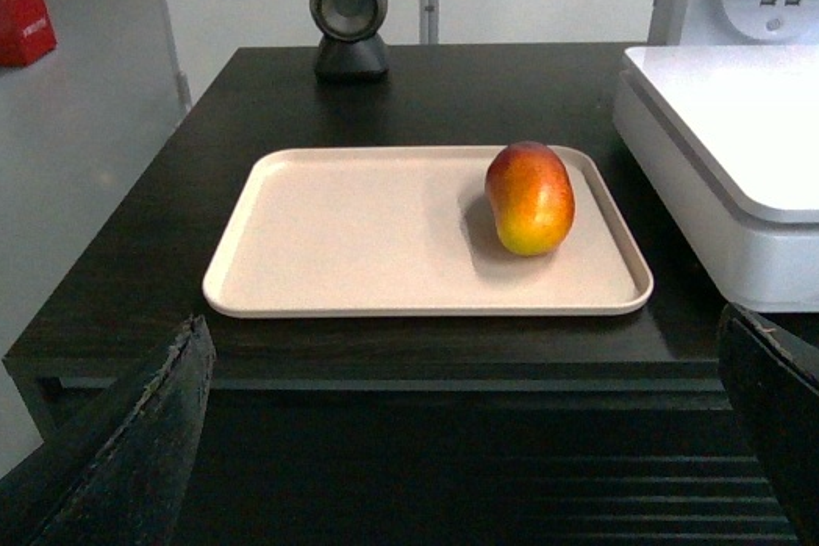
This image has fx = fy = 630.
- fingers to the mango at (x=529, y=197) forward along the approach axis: 29.6 cm
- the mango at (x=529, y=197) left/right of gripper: right
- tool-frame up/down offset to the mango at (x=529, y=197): 16.0 cm down
